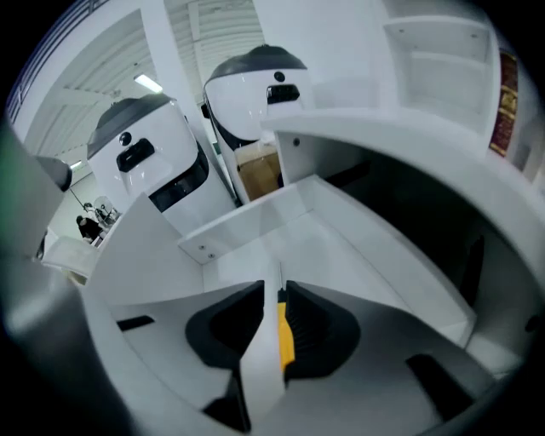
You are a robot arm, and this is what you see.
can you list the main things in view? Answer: open white drawer, two white machines with grey tops, brown box, white shelves, gripper
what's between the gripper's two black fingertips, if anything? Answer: a thin white and yellow strip, not clear what it is
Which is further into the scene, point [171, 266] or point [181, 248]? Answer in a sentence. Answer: Looking at point [171, 266] and point [181, 248], the one further back is point [181, 248].
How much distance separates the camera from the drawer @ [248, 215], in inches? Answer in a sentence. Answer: The estimated depth of the drawer @ [248, 215] from the camera is 9.2 inches.
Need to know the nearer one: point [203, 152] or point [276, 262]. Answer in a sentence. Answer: From the camera's viewpoint, the closer of point [203, 152] and point [276, 262] is point [276, 262].
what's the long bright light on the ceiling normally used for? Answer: lighting up the room
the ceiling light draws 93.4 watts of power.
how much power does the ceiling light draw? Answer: 93.4 watts
